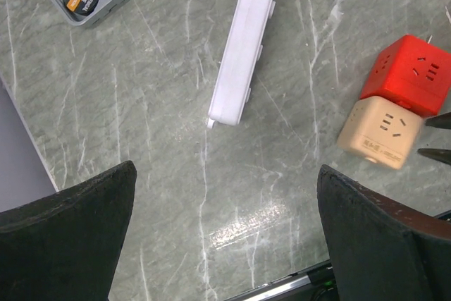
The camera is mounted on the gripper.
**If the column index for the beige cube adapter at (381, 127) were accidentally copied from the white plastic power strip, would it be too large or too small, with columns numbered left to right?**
Too small.

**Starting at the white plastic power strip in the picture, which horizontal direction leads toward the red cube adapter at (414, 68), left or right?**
Right.

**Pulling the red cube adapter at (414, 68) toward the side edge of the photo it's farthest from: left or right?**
Left.

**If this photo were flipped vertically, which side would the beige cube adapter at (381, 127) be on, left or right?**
Right.

